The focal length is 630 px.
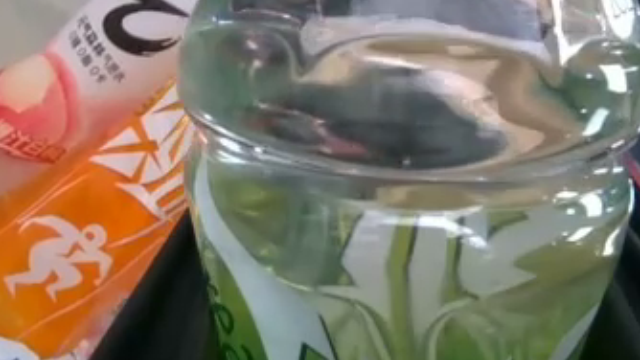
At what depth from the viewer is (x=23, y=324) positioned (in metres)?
0.23

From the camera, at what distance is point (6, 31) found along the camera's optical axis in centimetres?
34.5

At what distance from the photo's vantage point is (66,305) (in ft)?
0.76

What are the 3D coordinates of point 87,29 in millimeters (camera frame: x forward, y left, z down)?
(283, 100, -65)

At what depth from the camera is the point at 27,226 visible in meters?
0.23

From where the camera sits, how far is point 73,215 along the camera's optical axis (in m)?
0.23

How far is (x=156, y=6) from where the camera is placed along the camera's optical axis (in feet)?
0.90

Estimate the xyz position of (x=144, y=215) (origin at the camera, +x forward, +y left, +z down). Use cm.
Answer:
(22.6, 6.1, 1.3)

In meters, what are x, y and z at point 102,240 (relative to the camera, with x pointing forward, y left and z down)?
(0.227, 0.076, 0.022)

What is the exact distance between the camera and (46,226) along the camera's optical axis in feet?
0.75

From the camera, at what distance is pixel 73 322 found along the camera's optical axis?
9.33 inches

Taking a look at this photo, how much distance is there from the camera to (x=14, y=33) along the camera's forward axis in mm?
345
